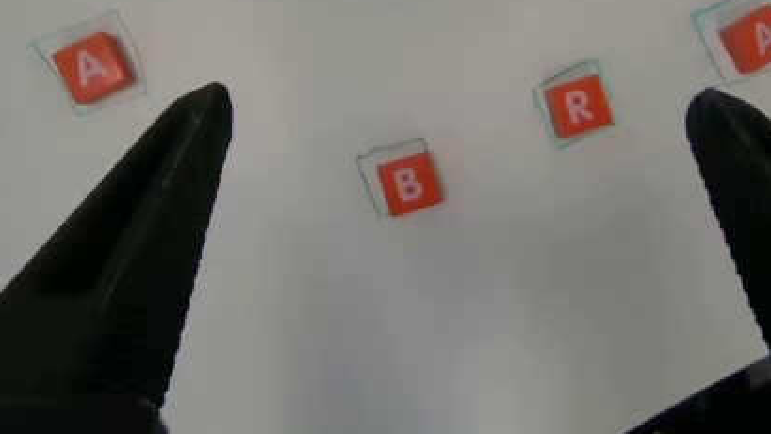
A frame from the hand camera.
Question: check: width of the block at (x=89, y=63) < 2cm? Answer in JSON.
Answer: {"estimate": false}

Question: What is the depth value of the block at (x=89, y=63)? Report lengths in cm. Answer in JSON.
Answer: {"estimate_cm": 32.1}

